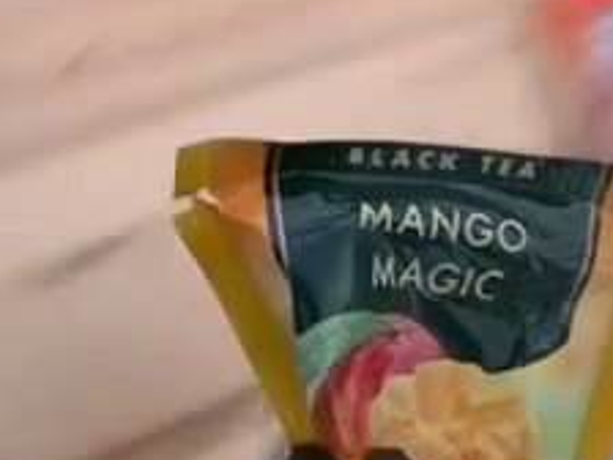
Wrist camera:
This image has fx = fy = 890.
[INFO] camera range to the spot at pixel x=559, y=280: 109 millimeters
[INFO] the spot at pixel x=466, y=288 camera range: 108 millimeters
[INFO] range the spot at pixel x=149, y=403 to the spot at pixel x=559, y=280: 98 millimeters
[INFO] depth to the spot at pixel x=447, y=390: 107 millimeters
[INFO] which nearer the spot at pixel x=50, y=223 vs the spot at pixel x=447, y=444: the spot at pixel x=447, y=444
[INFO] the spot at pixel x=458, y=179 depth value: 110 millimeters
